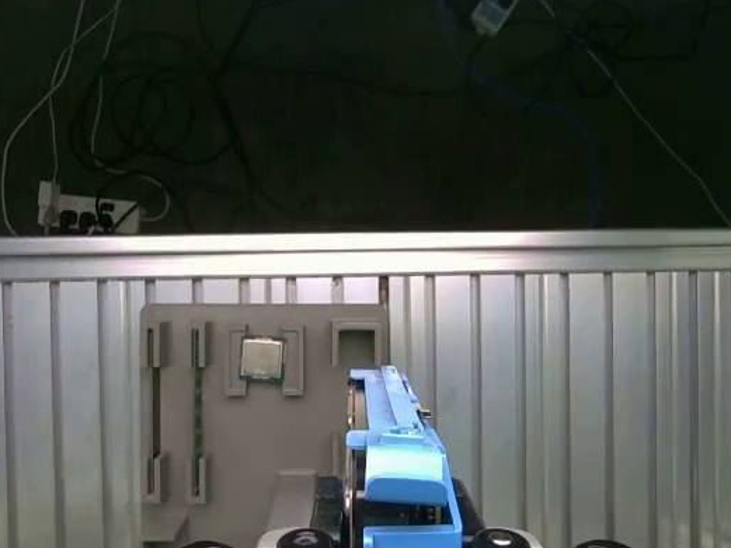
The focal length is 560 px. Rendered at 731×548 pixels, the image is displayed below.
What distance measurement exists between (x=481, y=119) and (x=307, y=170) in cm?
43.0

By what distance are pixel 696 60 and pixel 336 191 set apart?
941mm

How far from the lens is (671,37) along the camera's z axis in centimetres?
135.2

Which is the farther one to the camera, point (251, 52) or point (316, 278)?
point (251, 52)

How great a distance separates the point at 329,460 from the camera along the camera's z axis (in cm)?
46.4

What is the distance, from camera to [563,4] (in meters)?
1.330

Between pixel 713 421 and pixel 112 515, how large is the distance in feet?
1.747

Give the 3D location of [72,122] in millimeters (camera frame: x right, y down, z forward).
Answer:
(-674, -348, 1270)

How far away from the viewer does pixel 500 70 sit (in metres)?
1.325

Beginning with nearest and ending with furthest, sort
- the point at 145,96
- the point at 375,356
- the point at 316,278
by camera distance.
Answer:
the point at 375,356, the point at 316,278, the point at 145,96

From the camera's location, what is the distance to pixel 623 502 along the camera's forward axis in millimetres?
485

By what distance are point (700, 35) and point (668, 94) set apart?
0.543 ft

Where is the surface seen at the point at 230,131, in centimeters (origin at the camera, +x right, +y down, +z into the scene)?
(-31.1, -33.0, 128.6)

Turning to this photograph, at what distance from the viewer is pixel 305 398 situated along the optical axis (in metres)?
0.462

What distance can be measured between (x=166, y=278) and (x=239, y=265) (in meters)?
0.062

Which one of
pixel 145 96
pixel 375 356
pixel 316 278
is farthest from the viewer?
pixel 145 96

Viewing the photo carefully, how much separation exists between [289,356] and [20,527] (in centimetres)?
27.2

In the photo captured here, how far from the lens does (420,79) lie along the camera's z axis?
1312 millimetres

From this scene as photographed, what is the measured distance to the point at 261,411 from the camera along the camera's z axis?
46.0cm

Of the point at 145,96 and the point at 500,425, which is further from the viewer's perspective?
the point at 145,96

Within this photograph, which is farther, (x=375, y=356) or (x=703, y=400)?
(x=703, y=400)

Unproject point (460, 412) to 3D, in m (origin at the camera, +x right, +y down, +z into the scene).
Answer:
(0.083, 0.121, 0.479)

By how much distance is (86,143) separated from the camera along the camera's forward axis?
1.271 metres
